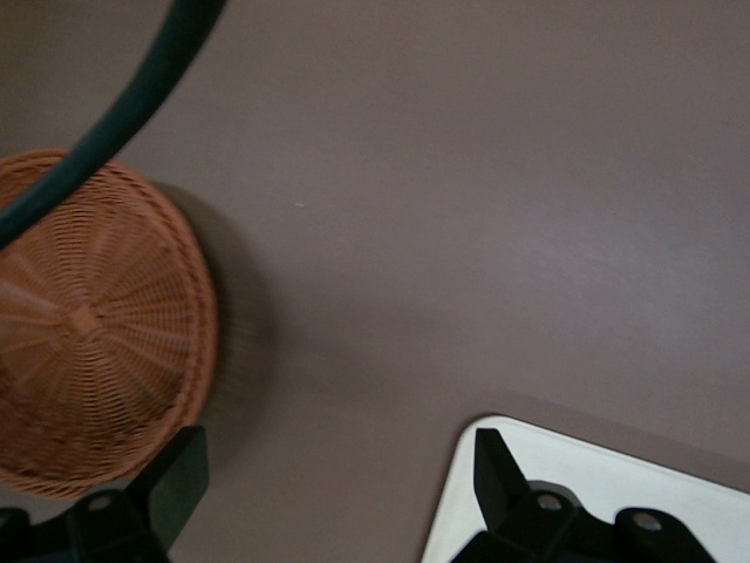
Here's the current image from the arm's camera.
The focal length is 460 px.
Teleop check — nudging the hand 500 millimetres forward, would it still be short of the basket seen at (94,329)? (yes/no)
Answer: No.
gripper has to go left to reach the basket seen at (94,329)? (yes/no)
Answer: Yes.
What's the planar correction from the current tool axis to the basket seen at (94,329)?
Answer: Left by 244 millimetres and down by 26 millimetres.
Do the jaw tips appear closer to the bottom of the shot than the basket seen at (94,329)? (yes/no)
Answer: Yes.
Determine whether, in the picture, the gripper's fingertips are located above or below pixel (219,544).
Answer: Above.
